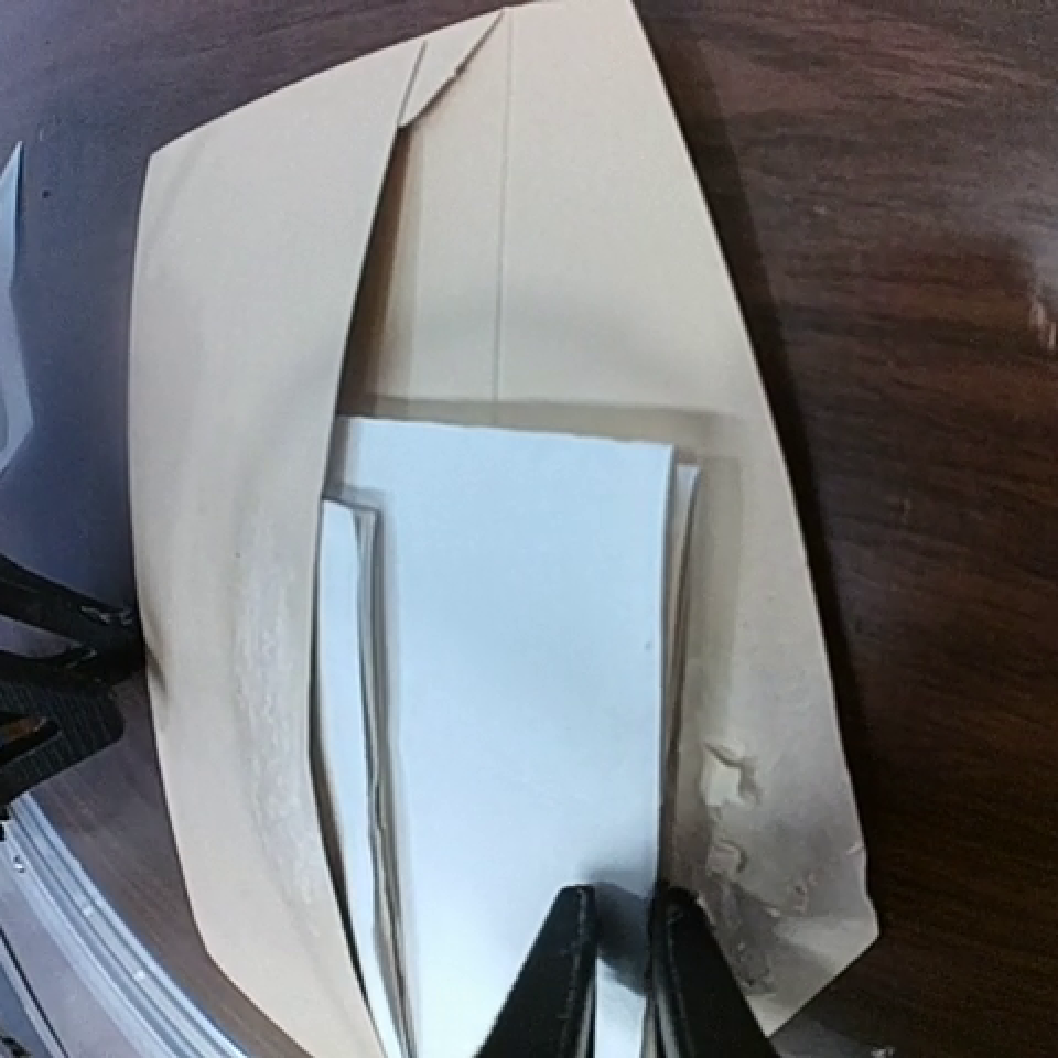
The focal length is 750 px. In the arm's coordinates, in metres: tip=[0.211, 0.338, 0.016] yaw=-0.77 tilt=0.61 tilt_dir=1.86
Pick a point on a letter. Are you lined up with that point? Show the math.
Letter: at (523, 664)
Where the gripper would land if lowered vertically: (621, 924)
Offset right in the image: about -0.013 m
Offset up in the image: about 0.036 m
Image right, in the arm's axes = (cos(yaw), sin(yaw)) = (cos(-0.77), sin(-0.77)) = (0.718, -0.696)
Image up, in the arm's axes = (-sin(yaw), cos(yaw)) = (0.696, 0.718)
Move = offset right * image right + offset up * image up = -0.013 * (0.718, -0.696) + 0.036 * (0.696, 0.718) = (0.016, 0.035) m
Goal = tip + move = (0.211, 0.338) + (0.016, 0.035) = (0.227, 0.373) m
Distance to move = sqrt(0.016^2 + 0.035^2) = 0.038 m
Lined up (within 0.02 m)? 0.038 >= 0.02, so no
